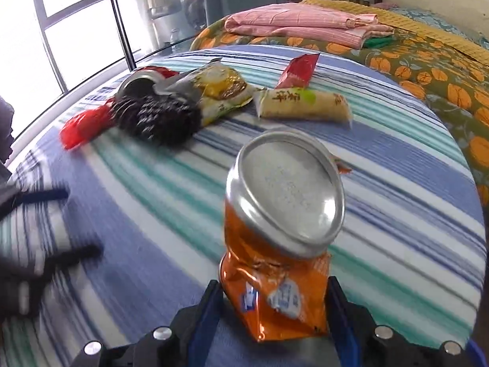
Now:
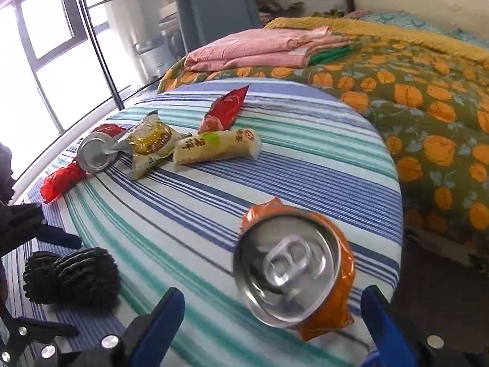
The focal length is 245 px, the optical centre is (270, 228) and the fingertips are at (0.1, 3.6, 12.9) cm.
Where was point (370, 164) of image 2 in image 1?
[450, 153]
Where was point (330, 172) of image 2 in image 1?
[423, 153]
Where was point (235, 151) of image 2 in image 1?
[326, 114]
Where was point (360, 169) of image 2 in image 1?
[444, 156]
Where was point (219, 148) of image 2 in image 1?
[312, 107]
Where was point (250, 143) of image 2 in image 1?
[345, 109]
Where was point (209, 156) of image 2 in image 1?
[300, 113]
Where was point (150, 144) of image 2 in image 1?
[223, 90]
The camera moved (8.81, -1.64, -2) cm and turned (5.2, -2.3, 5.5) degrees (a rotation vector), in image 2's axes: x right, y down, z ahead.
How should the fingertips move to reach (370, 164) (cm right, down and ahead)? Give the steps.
In image 1: (450, 153)
Lens distortion: too large to triangulate
Estimated depth ≈ 21.0 cm
Right of the camera ≈ 9.3 cm
Down from the camera ≈ -6.0 cm
Offset = (right, down, depth) − fingertips = (9.3, -6.0, 21.0) − (0.1, 3.6, 12.9) = (9.2, -9.6, 8.1) cm
Would closing now pinch that exact spot? no
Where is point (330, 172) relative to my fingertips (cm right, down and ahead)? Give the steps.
In image 1: (423, 153)
Lens distortion: too large to triangulate
Estimated depth ≈ 20.8 cm
Right of the camera ≈ 5.3 cm
Down from the camera ≈ -4.9 cm
Offset = (right, down, depth) − fingertips = (5.3, -4.9, 20.8) − (0.1, 3.6, 12.9) = (5.2, -8.5, 7.9) cm
Would closing now pinch that exact spot? no
